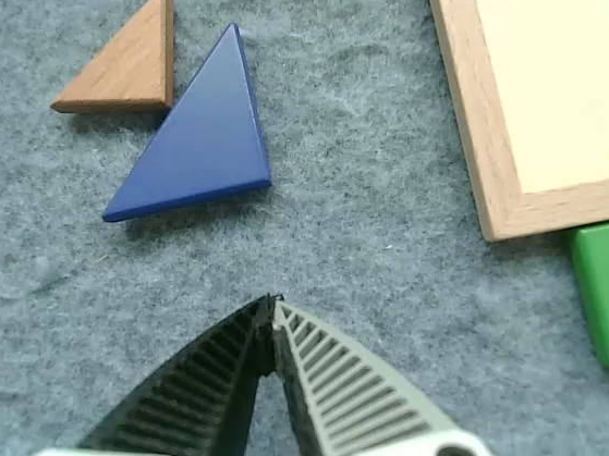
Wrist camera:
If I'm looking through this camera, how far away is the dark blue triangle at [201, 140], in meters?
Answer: 0.134 m
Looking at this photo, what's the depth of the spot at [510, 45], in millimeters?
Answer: 134 mm
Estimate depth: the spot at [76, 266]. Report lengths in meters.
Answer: 0.144 m
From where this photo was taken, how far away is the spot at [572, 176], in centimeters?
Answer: 12.7 cm
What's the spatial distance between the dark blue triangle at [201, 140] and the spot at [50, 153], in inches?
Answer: 2.0 in
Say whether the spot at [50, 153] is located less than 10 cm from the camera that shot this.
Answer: no
